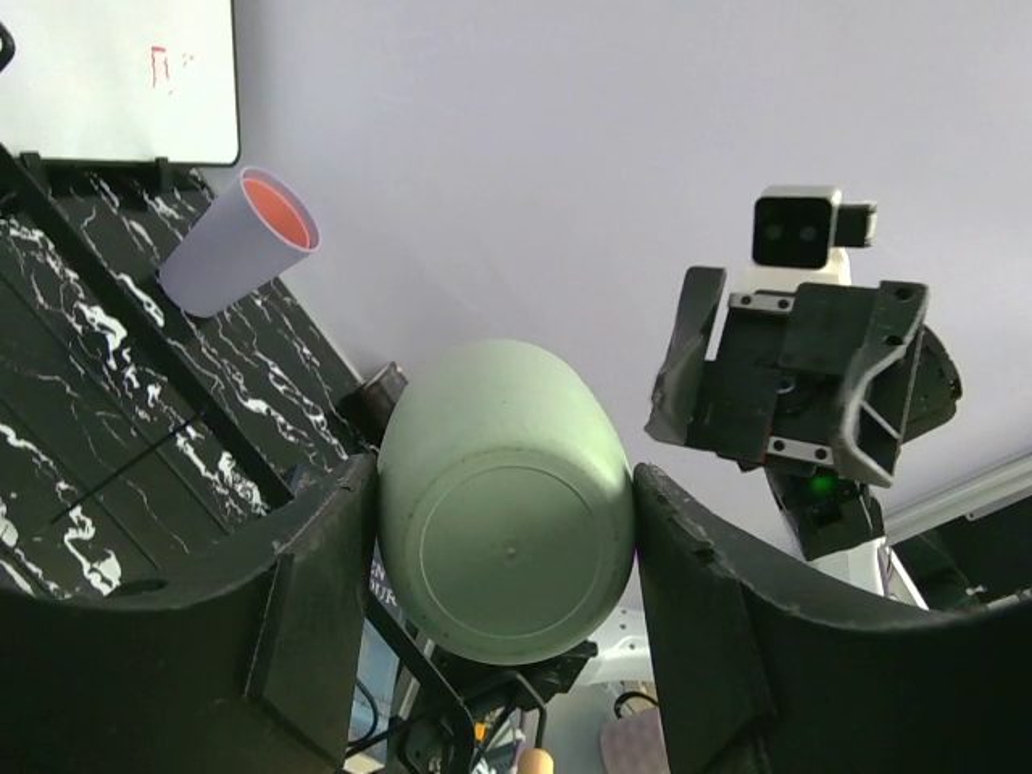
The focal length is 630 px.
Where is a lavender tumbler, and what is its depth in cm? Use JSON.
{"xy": [255, 229], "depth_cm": 50.6}
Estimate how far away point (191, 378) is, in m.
0.314
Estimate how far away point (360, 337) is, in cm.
83.3
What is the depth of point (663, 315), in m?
0.768
